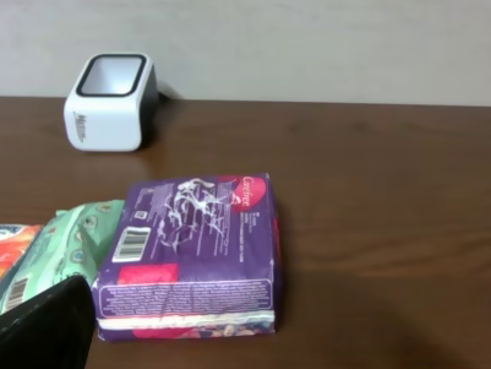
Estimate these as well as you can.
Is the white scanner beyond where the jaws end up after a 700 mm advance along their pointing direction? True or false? False
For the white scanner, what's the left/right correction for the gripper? 199 mm to the left, approximately.
